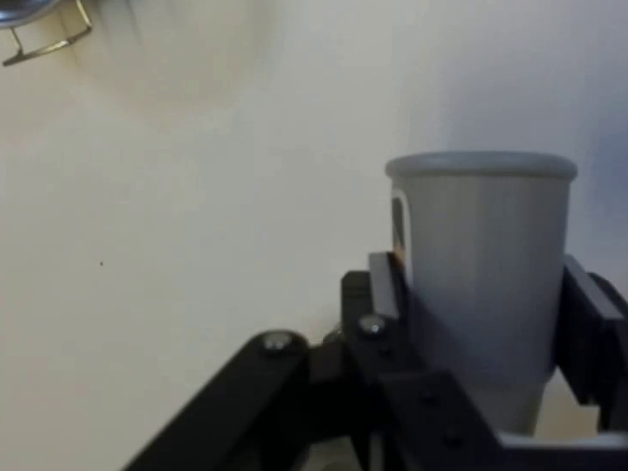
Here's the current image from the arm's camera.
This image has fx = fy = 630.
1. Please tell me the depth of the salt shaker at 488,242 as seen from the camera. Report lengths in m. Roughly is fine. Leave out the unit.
0.14
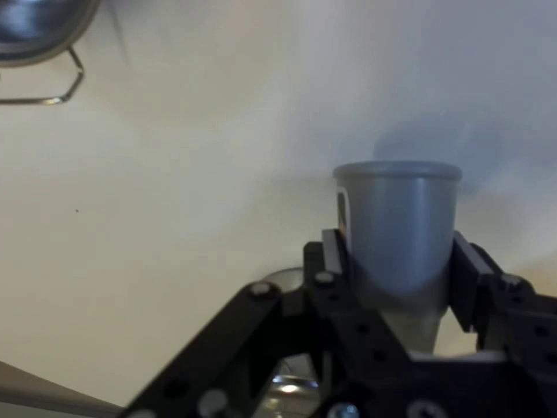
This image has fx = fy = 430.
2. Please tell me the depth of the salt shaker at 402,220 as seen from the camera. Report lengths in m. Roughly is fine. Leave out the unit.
0.14
